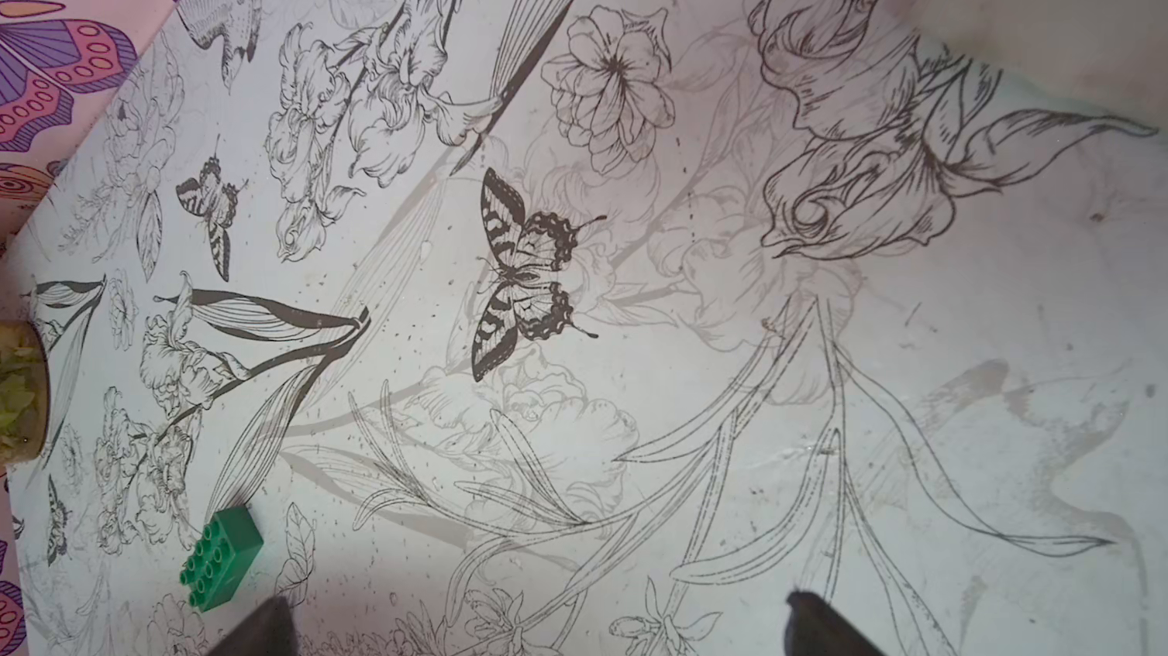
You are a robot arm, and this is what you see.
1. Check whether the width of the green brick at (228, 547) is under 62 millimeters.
Yes
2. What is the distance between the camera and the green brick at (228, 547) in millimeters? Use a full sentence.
Measured from the camera, the green brick at (228, 547) is 331 millimeters away.
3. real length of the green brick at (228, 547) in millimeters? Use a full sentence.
The length of the green brick at (228, 547) is about 68 millimeters.
